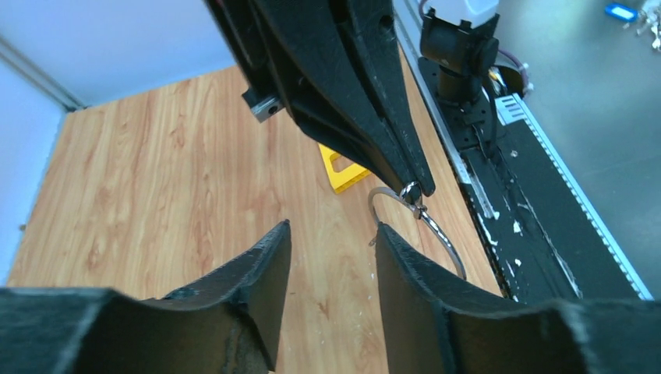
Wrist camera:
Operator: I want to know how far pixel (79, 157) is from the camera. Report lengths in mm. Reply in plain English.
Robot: Relative to the camera, pixel (79, 157) sits at a depth of 638 millimeters.
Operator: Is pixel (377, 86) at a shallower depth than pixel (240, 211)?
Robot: Yes.
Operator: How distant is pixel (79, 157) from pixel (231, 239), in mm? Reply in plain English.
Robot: The straight-line distance between pixel (231, 239) and pixel (79, 157) is 400 millimeters.
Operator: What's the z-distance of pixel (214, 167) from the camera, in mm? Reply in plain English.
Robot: The z-distance from the camera to pixel (214, 167) is 554 millimeters.
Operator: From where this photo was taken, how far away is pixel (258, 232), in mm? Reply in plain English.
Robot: The camera is separated from pixel (258, 232) by 477 millimeters.
